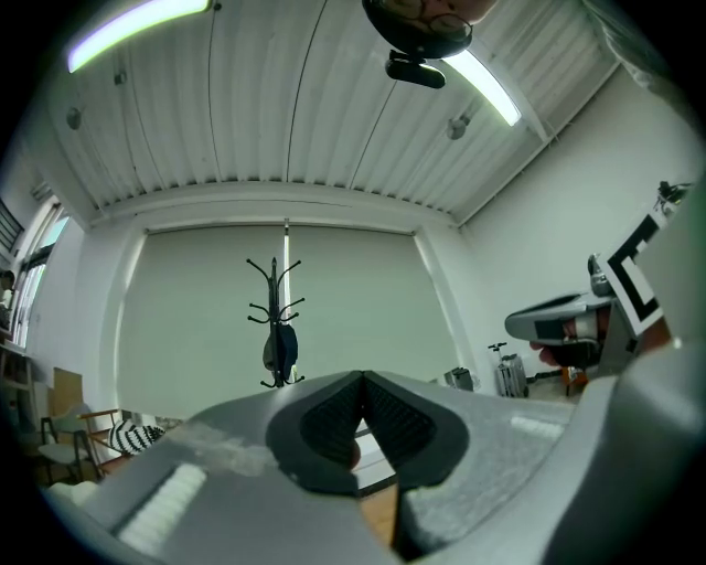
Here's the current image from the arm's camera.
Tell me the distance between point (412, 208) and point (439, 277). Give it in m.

approximately 1.007 meters

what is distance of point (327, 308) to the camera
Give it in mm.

approximately 1428 millimeters

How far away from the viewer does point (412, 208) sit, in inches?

approximately 81.3 inches

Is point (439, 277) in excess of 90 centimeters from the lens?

yes

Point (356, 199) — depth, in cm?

approximately 176.3 centimeters

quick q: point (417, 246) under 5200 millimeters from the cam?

yes

